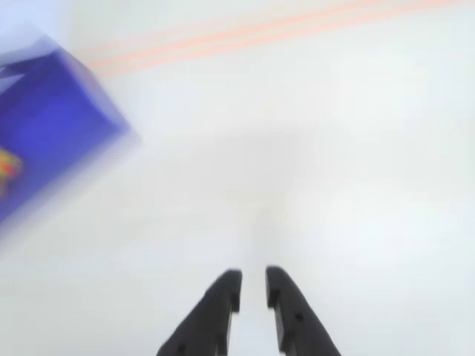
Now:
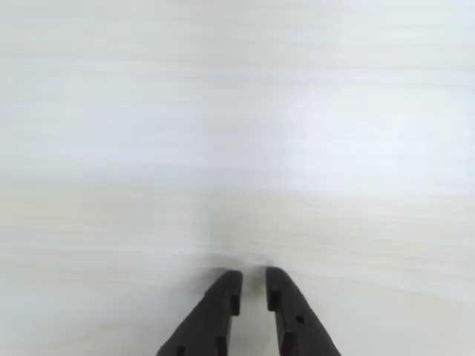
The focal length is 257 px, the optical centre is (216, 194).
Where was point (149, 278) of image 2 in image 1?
out of view
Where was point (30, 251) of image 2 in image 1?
out of view
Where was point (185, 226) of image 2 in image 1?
out of view
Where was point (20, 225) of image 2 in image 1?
out of view
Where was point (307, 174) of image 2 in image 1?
out of view
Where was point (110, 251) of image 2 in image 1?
out of view
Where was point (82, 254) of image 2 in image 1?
out of view
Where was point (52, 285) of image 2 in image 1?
out of view
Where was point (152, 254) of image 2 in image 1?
out of view
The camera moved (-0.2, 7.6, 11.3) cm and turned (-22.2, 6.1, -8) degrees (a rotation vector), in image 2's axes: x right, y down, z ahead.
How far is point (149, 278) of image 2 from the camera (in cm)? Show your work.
Same point in image 1: out of view, so can't triangulate
Depth ≈ 13.1 cm
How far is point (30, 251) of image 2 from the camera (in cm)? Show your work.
Same point in image 1: out of view, so can't triangulate
Depth ≈ 13.5 cm
